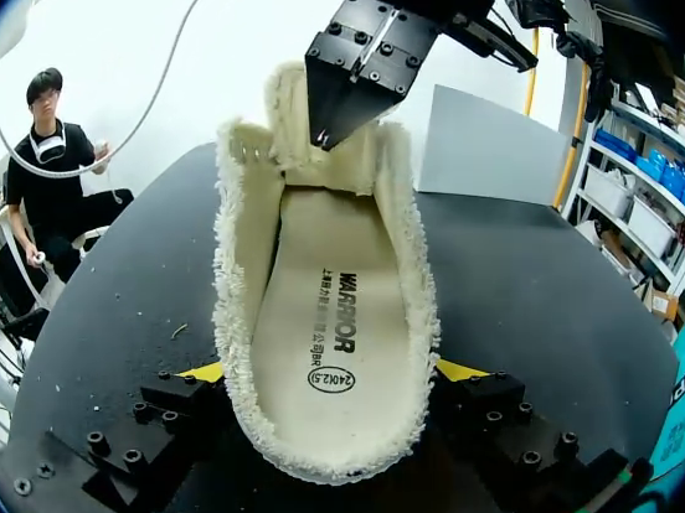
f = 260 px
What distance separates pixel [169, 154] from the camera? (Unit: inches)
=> 40.6 in or so.
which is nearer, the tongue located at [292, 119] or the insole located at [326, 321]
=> The insole, by the look of it.
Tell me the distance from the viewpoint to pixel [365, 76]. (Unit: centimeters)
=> It's about 8.8 cm away.
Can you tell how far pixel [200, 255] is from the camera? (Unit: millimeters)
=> Approximately 181 mm.
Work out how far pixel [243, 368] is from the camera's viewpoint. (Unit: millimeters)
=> About 68 mm from the camera.
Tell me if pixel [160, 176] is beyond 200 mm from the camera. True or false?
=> true
